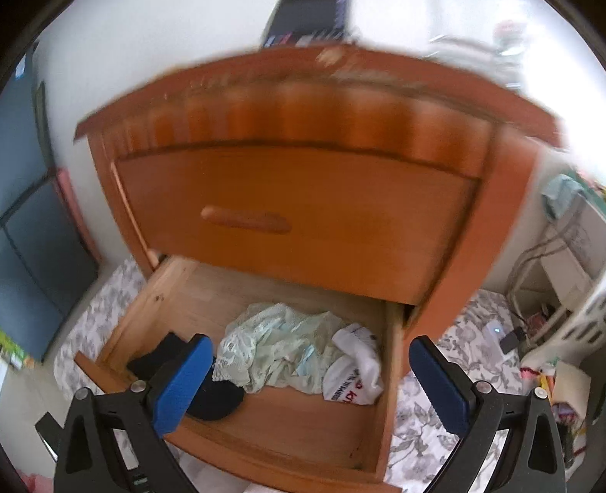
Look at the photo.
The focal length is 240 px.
Okay, how far behind the spot at [146, 177] does the spot at [178, 250] sit in metres?
Around 0.067 m.
Work out how far the bottom drawer at pixel [266, 430] is from the camera's viewpoint. I need it in metres.
Around 0.212 m.
How far away does the black garment at pixel [212, 399] sit from the point where this was shot in metres?
Around 0.229 m.
Depth of the spot at [282, 122] from the viewer in metres?
Around 0.152 m.
